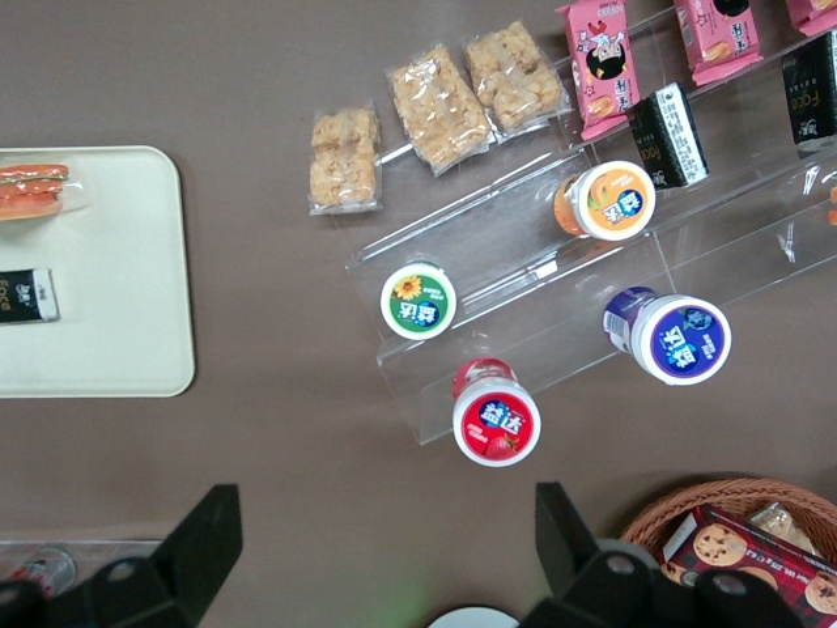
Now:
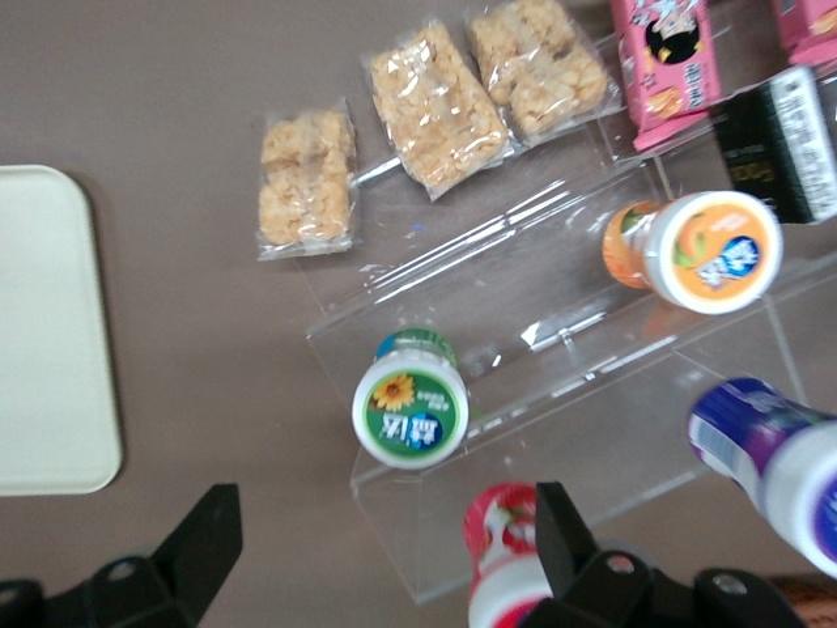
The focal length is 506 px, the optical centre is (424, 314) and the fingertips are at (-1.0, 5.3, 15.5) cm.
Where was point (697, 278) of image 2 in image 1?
[603, 216]
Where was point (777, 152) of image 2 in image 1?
[662, 138]
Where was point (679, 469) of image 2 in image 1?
[598, 351]
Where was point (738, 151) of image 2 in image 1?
[642, 139]
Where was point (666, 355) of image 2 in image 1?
[590, 274]
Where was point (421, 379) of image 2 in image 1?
[426, 279]
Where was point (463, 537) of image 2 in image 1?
[452, 395]
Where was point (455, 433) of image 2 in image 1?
[447, 316]
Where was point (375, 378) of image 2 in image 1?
[396, 279]
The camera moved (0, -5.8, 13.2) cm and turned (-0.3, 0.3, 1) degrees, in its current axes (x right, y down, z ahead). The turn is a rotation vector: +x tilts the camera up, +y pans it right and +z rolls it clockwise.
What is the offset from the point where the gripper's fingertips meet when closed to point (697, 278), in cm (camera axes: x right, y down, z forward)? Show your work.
Match in image 1: (603, 216)
Lens distortion: small
With the camera's turn undone = (603, 216) rotated by (0.3, -0.3, -1) degrees = (598, 210)
Parallax in x = 598 - 697 = -99 px
Pixels from centre = 598 - 424 = 174 px
Depth = (focal length * move right - pixels from centre * move ahead) / parallax = (506 * 0 - 174 * 13.2) / (-99) = (0 - 2296.8) / (-99) = -2296.8 / (-99) = 23.2 cm
Right of the camera ~ 12.7 cm
Down from the camera ~ -1.7 cm
From the fingertips = (right, down, depth) - fingertips = (12.7, -1.7, 23.2) - (-1.0, 5.3, 15.5) = (13.7, -7.0, 7.7) cm
Between the fingers? no
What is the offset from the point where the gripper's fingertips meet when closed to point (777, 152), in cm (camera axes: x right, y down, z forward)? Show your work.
Match in image 1: (662, 138)
Lens distortion: small
With the camera's turn undone = (662, 138) rotated by (0.3, -0.3, -1) degrees = (656, 131)
Parallax in x = 656 - 777 = -121 px
Pixels from centre = 656 - 424 = 232 px
Depth = (focal length * move right - pixels from centre * move ahead) / parallax = (506 * 0 - 232 * 13.2) / (-121) = (0 - 3062.4) / (-121) = -3062.4 / (-121) = 25.3 cm
Right of the camera ~ 17.9 cm
Down from the camera ~ -8.2 cm
From the fingertips = (right, down, depth) - fingertips = (17.9, -8.2, 25.3) - (-1.0, 5.3, 15.5) = (18.9, -13.5, 9.8) cm
Between the fingers? no
